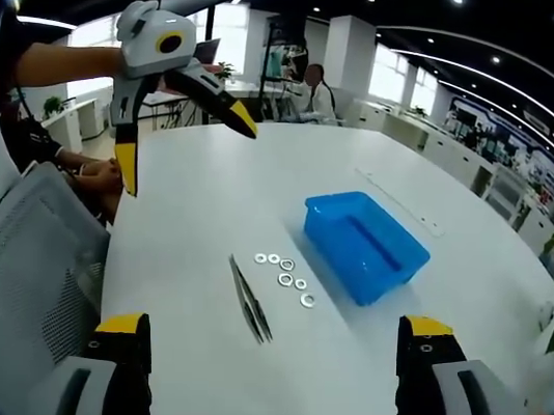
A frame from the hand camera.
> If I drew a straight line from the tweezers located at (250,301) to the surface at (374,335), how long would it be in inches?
~5.8 in
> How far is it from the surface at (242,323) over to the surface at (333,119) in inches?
~89.4 in
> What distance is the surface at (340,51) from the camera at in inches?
~129.0 in
